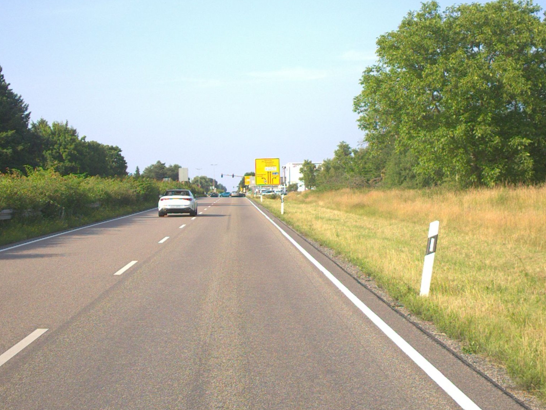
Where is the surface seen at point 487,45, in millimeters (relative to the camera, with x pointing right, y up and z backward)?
(11105, 8179, -63353)

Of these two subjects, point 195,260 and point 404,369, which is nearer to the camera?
point 404,369

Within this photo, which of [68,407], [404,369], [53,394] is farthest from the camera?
[404,369]

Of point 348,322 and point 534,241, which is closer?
point 348,322

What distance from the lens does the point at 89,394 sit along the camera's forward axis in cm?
888

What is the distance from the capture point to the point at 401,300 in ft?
56.4

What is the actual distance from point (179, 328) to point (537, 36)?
48.0 m

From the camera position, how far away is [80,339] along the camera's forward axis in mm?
12103

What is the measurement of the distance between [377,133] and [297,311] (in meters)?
50.0

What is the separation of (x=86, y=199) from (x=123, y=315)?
34983 millimetres

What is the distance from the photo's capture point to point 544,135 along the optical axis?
196ft

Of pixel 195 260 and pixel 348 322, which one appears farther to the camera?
pixel 195 260

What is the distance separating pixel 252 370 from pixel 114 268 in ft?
40.3

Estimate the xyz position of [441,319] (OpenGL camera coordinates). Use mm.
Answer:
(1945, -1306, -14114)

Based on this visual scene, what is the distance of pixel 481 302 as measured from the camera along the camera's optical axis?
15361mm

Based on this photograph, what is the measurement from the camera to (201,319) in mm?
14014

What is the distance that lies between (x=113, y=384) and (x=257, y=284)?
9.57 m

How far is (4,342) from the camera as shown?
11.7 m

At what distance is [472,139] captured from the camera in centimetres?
5932

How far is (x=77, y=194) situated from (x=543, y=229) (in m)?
22.6

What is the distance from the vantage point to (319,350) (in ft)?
37.7

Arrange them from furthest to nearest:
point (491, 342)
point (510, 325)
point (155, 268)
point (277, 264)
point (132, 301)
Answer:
point (277, 264), point (155, 268), point (132, 301), point (510, 325), point (491, 342)

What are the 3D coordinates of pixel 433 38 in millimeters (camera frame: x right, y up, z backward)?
(7796, 8031, -59600)
